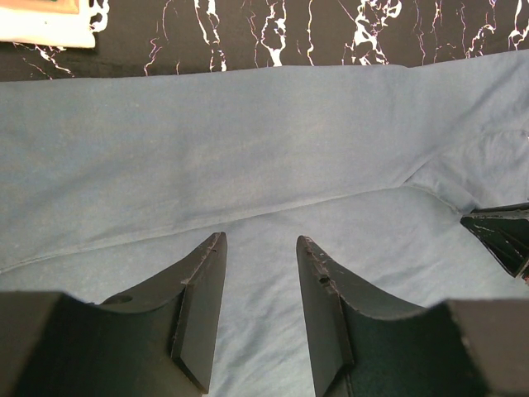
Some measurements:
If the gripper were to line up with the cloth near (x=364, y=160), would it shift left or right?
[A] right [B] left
A
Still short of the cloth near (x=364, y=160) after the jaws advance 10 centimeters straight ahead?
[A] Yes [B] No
A
